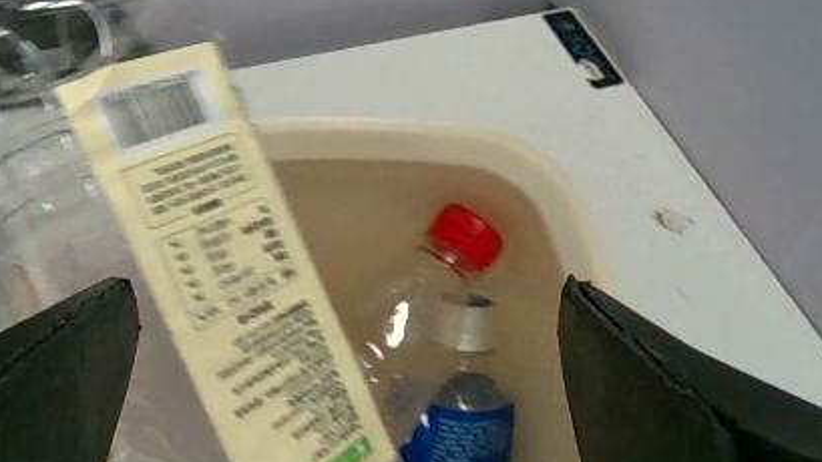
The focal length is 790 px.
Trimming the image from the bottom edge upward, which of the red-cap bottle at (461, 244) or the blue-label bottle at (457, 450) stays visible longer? the red-cap bottle
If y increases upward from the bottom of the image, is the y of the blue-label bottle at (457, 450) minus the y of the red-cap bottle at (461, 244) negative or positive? negative
